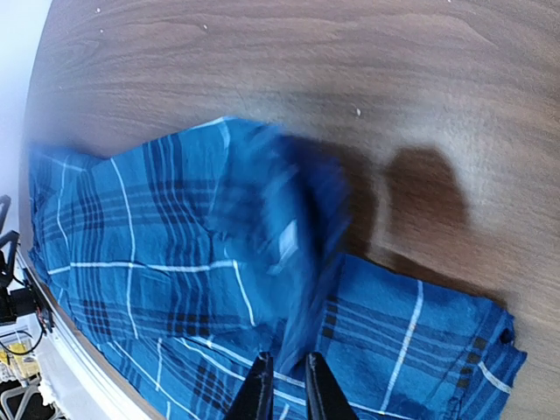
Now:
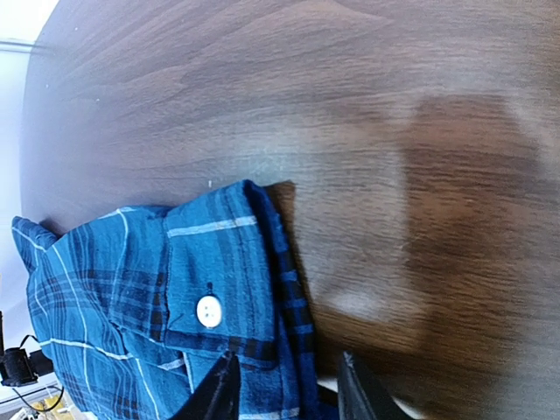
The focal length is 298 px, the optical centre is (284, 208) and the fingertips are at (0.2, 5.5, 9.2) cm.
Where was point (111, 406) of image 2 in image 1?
[165, 326]
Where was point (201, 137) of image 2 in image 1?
[354, 78]
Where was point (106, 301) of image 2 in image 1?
[201, 210]
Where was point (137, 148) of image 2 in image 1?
[270, 74]
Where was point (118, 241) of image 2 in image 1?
[215, 151]
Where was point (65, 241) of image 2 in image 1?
[138, 154]
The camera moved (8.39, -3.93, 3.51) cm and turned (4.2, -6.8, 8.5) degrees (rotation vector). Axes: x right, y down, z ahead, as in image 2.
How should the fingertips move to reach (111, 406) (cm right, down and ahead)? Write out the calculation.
Match in image 1: (165, 326)
Lens distortion: too large to triangulate
Depth ≈ 17.0 cm
Right of the camera ≈ -13.7 cm
Down from the camera ≈ 15.7 cm
From the fingertips = (right, down, depth) − fingertips = (-13.7, 15.7, 17.0) − (0.2, 5.5, 9.2) = (-13.9, 10.2, 7.8) cm
Would closing now pinch that exact spot? no
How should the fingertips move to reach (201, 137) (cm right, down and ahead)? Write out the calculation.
Match in image 1: (354, 78)
Lens distortion: significant, but it mostly cancels in the depth
Corrected for the turn = (354, 78) rotated by (-4.2, 6.8, -8.5) degrees = (371, 88)
Shift in x = 371 − 201 = 170 px
Pixels from centre = 371 − 284 = 87 px
Depth = (focal length × move right − pixels from centre × move ahead) / shift = (298 × 8.39 − 87 × 3.51) / 170 = (2500.22 − 305.37) / 170 = 2194.85 / 170 = 12.9 cm
Right of the camera ≈ -3.8 cm
Down from the camera ≈ -3.2 cm
From the fingertips = (right, down, depth) − fingertips = (-3.8, -3.2, 12.9) − (0.2, 5.5, 9.2) = (-4.0, -8.7, 3.7) cm
Would closing now pinch that exact spot? no
